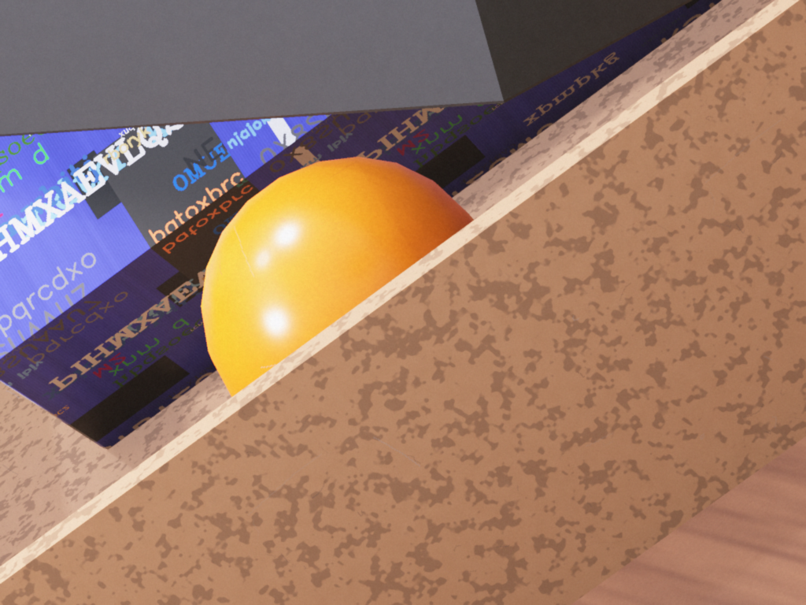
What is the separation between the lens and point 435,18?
747 millimetres

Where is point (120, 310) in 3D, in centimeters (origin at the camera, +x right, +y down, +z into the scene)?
(-6.7, 0.2, 88.0)

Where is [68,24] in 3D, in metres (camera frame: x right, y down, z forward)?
(-0.074, -0.061, 0.823)

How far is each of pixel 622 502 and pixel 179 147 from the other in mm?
184

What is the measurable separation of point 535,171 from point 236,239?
132 millimetres

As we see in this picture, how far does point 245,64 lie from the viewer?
79.0 centimetres

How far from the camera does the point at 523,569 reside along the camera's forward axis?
2.401ft

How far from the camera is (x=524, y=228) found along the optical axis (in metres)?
0.706

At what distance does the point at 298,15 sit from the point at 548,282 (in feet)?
0.317

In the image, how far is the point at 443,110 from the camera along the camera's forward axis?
886 millimetres

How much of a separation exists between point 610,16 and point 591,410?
3.59 inches

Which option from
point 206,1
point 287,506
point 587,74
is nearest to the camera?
point 287,506

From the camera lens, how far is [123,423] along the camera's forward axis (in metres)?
0.928

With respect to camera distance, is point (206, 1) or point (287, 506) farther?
point (206, 1)

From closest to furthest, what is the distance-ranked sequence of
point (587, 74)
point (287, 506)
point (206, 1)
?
point (287, 506)
point (206, 1)
point (587, 74)

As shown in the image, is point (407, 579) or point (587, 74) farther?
point (587, 74)

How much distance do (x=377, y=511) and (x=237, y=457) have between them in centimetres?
3.0

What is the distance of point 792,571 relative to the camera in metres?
0.695

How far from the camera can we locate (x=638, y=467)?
728 mm

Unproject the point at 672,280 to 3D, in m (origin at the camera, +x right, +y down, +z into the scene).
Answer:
(0.051, -0.004, 0.715)

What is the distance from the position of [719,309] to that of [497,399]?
0.046 m

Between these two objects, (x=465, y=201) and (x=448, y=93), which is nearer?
(x=448, y=93)

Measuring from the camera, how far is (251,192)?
34.17 inches
